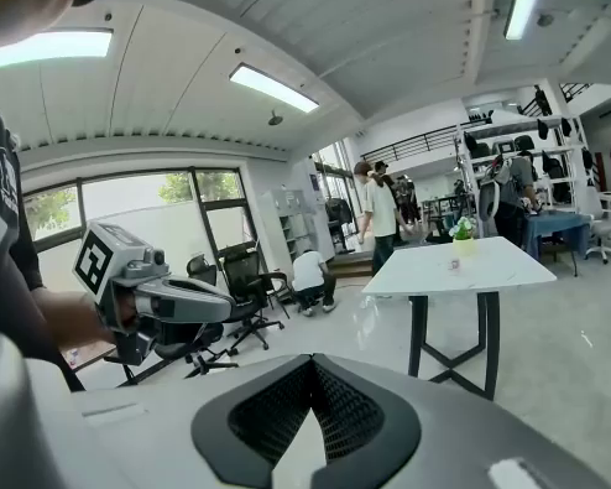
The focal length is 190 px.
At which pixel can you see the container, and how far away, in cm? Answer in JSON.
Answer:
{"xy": [453, 265], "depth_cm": 57.6}

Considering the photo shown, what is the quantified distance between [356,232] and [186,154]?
17.729 ft

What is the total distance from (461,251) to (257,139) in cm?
357.2

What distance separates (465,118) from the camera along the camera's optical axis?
16.432ft

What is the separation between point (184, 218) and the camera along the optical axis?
261.0 cm

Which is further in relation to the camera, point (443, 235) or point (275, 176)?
point (275, 176)

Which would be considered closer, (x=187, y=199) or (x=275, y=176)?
(x=187, y=199)

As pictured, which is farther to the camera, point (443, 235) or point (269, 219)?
point (269, 219)

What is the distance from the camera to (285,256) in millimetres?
3267

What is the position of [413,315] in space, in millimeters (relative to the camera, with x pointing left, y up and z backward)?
(-501, -320, -740)

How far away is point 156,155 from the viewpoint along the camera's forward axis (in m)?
2.091

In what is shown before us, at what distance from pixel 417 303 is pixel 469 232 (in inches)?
16.69

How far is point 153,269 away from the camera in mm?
191

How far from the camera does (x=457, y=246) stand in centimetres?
76.3

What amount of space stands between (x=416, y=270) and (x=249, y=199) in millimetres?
3296

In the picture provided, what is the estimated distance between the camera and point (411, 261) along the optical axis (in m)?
0.898

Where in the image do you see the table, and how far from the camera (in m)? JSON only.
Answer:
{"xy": [487, 280], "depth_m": 0.451}

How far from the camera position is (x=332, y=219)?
4.999m

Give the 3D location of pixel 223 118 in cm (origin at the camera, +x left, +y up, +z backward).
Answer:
(116.2, 178.9, -229.6)
